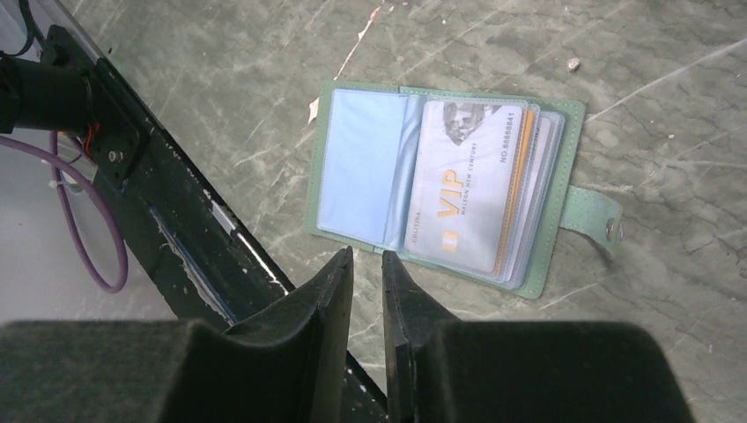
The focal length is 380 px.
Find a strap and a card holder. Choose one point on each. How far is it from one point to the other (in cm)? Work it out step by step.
Strap: at (592, 211), depth ~ 18.9 cm
Card holder: at (369, 118), depth ~ 23.4 cm
Offset in the image plane ~ 12.6 cm
Depth offset = 23.4 - 18.9 = 4.5 cm
Distance = sqrt(offset in the image plane**2 + depth offset**2) = sqrt(12.6**2 + 4.5**2) = 13.4 cm
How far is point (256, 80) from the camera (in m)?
0.290
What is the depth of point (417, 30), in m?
0.227
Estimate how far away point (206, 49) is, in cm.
31.4
